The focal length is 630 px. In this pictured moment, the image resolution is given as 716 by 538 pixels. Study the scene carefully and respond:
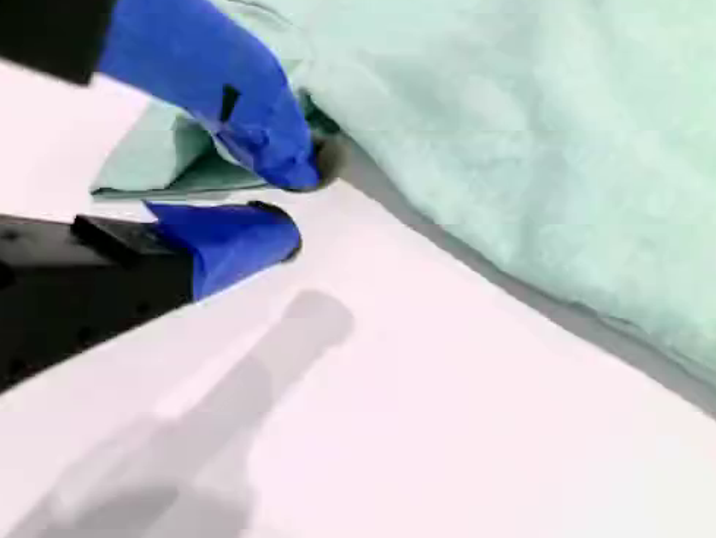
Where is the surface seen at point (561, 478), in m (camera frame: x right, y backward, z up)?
(0.034, -0.108, -0.039)

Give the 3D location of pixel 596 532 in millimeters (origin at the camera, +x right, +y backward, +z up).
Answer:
(37, -101, -45)

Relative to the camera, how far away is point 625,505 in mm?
102

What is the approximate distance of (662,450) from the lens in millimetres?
105

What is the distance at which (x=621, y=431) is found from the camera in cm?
10.9

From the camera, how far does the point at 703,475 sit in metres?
0.101

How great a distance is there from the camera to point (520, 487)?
0.110m

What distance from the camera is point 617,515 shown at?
0.102 metres

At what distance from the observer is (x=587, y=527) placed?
0.102 meters

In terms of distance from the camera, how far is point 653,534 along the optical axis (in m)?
0.098

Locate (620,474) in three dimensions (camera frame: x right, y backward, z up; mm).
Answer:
(43, -105, -37)

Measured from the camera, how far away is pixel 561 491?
0.107m
